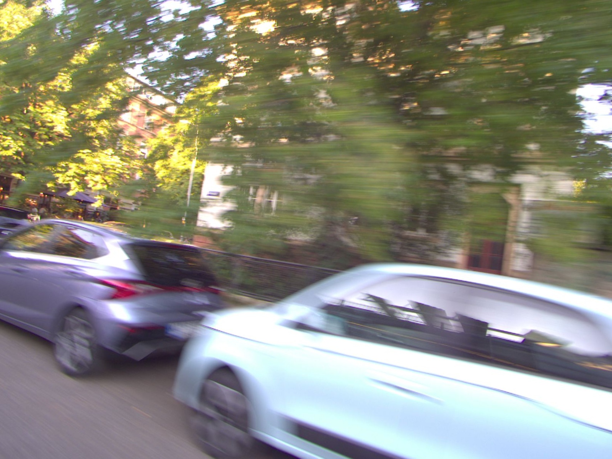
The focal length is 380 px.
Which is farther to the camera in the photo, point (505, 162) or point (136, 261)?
point (505, 162)

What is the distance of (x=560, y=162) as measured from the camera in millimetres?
4350

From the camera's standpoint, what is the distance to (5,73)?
12.9 feet

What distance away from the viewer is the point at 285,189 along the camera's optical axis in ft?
10.5

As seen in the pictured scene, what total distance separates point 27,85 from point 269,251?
4.54 meters

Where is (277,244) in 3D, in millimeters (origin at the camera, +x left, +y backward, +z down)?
(232, -3077, 118)

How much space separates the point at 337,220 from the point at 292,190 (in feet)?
1.51

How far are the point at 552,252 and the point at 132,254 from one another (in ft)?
13.1

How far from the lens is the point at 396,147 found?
2.95 m

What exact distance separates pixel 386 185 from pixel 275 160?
1162mm

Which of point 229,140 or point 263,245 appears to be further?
point 229,140

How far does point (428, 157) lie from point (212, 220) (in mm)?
2761

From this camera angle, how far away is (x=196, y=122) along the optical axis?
3.21m

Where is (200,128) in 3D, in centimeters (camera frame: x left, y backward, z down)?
(90, -322, -83)

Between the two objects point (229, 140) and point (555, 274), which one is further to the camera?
point (555, 274)

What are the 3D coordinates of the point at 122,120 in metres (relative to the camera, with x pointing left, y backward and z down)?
(2.65, -5.46, -1.50)

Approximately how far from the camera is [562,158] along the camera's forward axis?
405cm

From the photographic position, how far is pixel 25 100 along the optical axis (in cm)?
503

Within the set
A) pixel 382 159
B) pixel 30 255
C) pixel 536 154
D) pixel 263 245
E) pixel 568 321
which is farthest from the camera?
pixel 30 255

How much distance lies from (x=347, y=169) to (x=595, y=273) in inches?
192

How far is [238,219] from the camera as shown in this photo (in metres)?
3.13

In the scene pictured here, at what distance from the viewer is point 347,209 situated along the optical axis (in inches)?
162

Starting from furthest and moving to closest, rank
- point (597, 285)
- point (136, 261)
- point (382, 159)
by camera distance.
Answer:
1. point (597, 285)
2. point (136, 261)
3. point (382, 159)
